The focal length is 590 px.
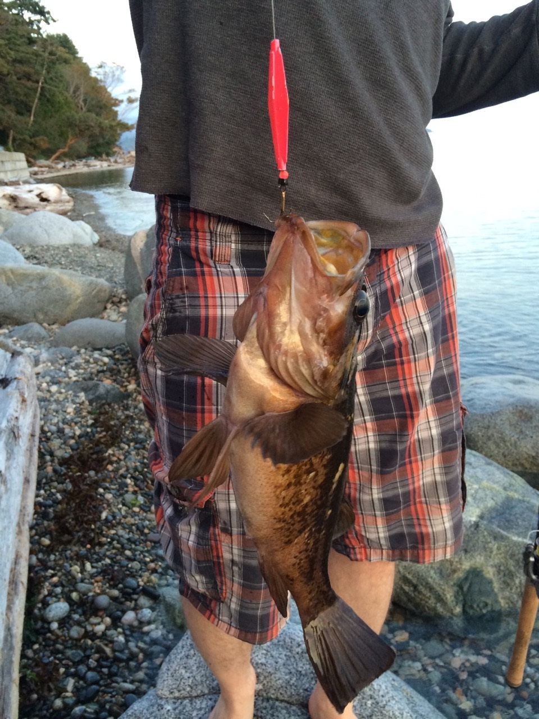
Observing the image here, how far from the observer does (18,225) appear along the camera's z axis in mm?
16359

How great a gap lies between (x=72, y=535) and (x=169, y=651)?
1.10m

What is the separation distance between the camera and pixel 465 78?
239 cm

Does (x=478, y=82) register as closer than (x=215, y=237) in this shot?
No

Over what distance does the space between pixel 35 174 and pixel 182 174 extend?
5074 centimetres

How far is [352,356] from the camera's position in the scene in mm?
1562

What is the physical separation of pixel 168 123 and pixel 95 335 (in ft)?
20.4

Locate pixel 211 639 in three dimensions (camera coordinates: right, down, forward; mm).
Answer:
(-221, 1074, 2271)

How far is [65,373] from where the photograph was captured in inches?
265

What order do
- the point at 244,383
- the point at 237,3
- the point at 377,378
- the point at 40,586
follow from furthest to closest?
the point at 40,586 > the point at 377,378 > the point at 237,3 > the point at 244,383

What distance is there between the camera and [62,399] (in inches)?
238

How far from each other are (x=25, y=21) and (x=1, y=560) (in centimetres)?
5763

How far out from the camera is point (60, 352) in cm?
736

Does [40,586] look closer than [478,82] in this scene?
No

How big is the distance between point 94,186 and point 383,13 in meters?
41.4

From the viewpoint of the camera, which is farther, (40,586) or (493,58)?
(40,586)

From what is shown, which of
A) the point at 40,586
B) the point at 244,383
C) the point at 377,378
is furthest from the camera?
the point at 40,586

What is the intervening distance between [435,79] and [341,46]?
21.3 inches

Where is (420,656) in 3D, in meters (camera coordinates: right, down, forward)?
(0.96, 1.89, 3.77)

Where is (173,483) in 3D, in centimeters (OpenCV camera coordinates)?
(-33, 43, 205)

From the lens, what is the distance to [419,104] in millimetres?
2016

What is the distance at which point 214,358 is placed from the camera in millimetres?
1538

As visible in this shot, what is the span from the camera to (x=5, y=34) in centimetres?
4531
